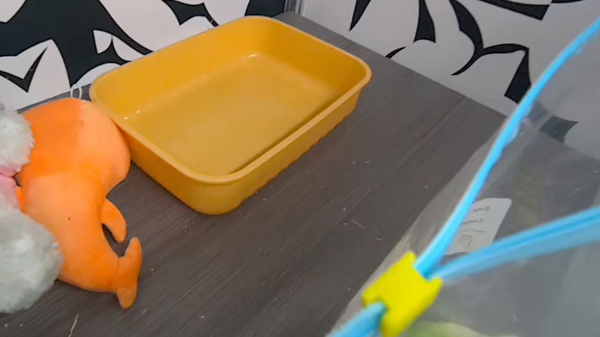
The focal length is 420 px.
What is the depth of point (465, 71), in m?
0.774
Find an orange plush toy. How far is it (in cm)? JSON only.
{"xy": [77, 167], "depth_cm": 40.3}
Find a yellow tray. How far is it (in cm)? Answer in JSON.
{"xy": [223, 104], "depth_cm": 62.1}
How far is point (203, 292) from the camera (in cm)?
40.1
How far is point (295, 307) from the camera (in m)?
0.400
